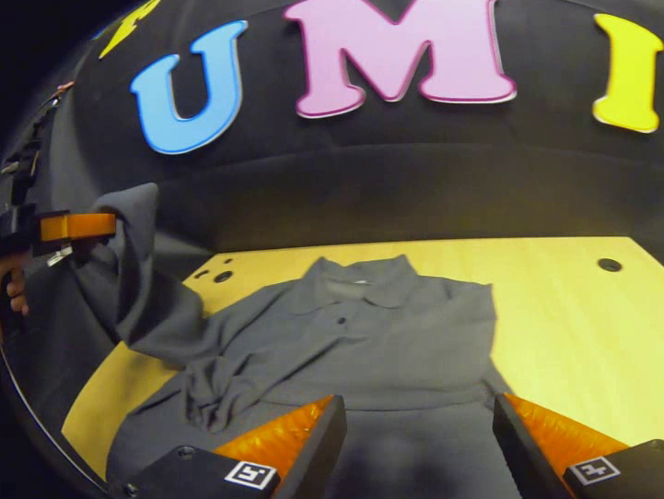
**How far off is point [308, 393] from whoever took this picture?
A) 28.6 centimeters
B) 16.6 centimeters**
A

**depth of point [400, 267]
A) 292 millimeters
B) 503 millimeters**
B

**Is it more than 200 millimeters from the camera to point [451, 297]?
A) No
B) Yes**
B

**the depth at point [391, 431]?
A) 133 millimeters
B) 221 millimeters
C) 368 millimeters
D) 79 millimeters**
B

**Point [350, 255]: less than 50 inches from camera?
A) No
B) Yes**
B

